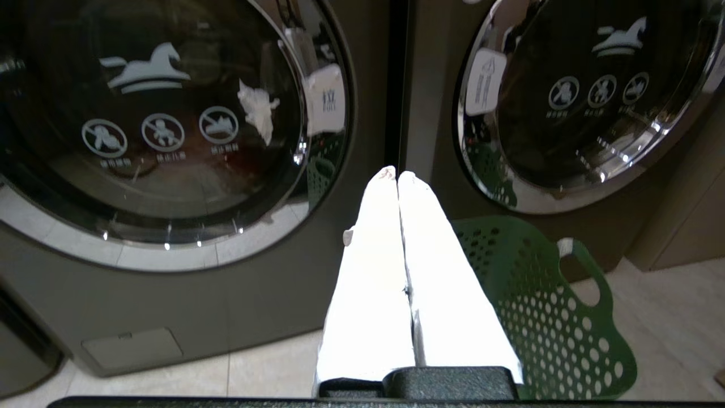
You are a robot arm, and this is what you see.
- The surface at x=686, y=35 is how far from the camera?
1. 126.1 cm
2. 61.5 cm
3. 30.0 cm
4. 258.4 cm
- 2.
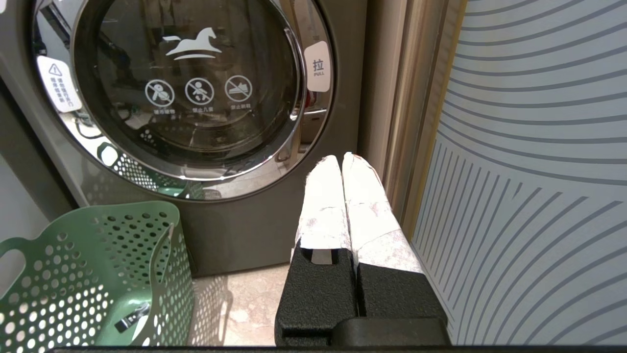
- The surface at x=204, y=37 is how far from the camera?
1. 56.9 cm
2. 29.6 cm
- 1.
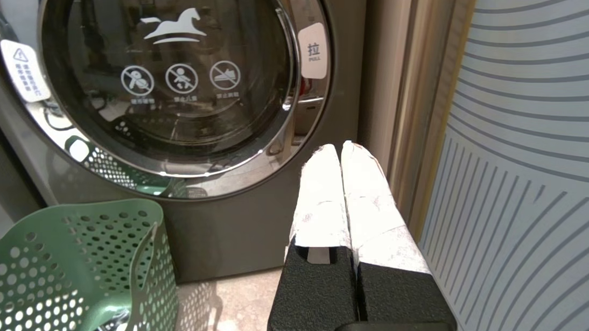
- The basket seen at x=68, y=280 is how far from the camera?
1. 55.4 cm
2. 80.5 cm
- 2.
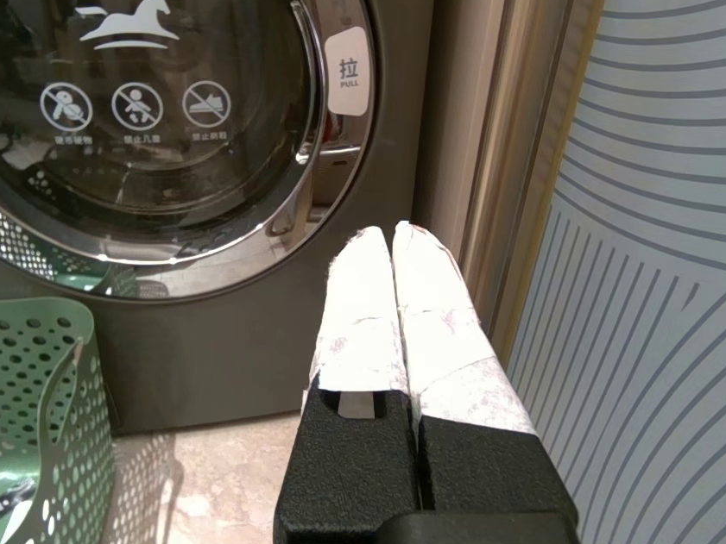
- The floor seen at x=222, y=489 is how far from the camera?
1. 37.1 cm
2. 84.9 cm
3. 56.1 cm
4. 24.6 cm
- 2.
